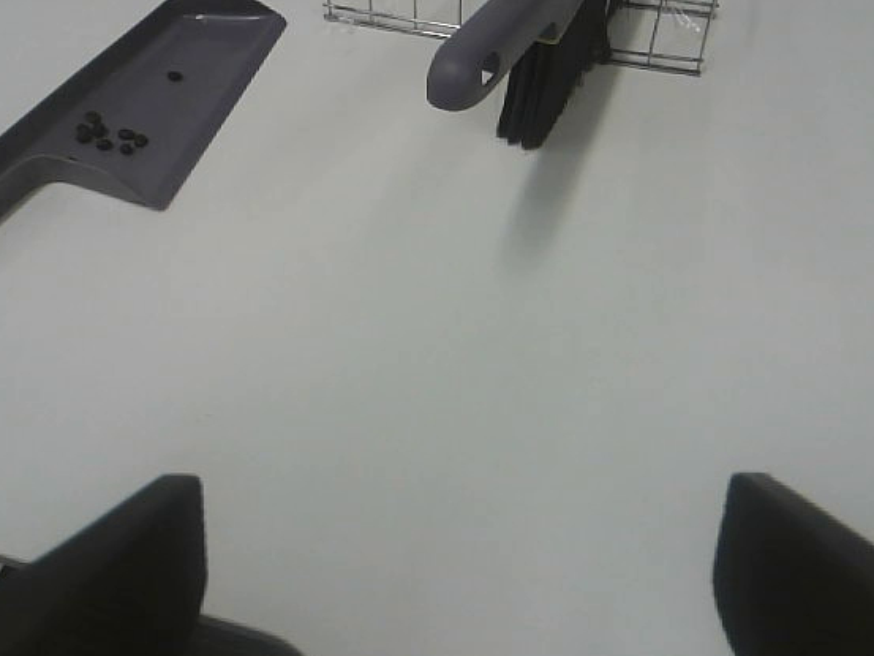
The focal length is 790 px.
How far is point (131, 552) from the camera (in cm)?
9.4
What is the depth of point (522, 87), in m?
0.537
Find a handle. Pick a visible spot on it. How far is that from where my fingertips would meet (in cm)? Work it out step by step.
Where the fingertips would meet: pixel (462, 529), depth ≈ 12.0 cm
Handle: pixel (533, 10), depth ≈ 42.2 cm
Ahead = object depth − fingertip depth = 42.2 − 12.0 = 30.2 cm
Right of the fingertips ≈ 3.8 cm
Down from the fingertips ≈ -19.8 cm
Distance = √(ahead² + right² + down²) = √(30.2² + 3.8² + (-19.8)²) = 36.3 cm
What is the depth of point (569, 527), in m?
0.371
